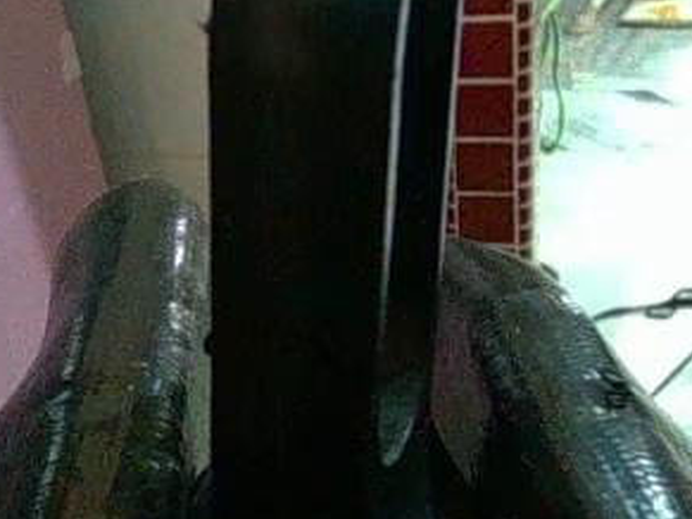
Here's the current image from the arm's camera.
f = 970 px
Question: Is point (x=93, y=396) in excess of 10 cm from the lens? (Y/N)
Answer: N

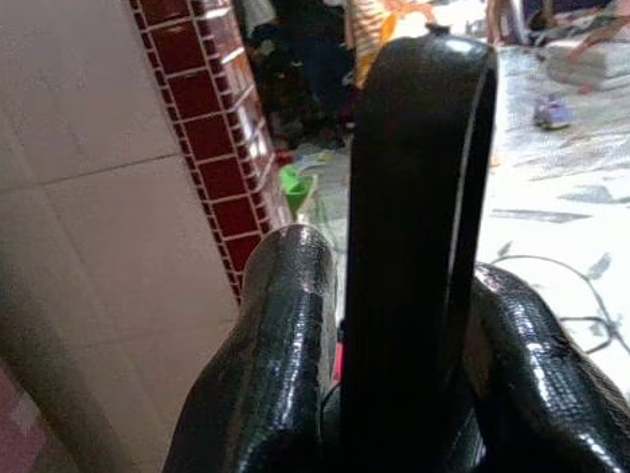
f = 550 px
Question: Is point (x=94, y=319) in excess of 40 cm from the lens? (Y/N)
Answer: Y

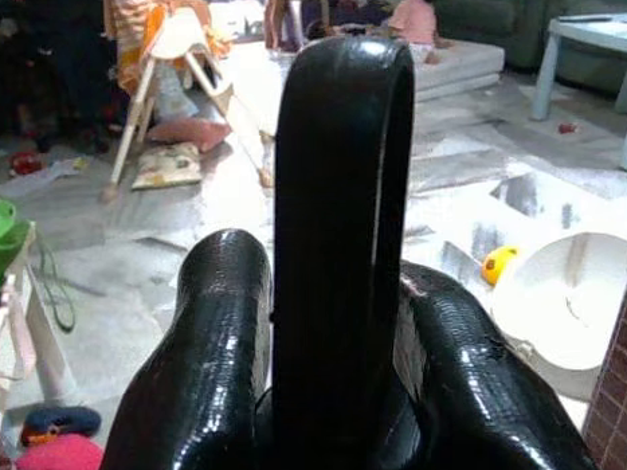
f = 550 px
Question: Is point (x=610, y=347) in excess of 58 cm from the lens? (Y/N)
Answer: Y

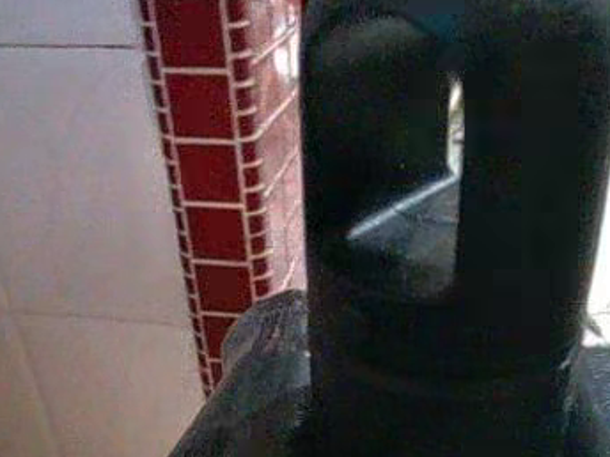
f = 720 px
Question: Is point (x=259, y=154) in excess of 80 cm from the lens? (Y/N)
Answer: N

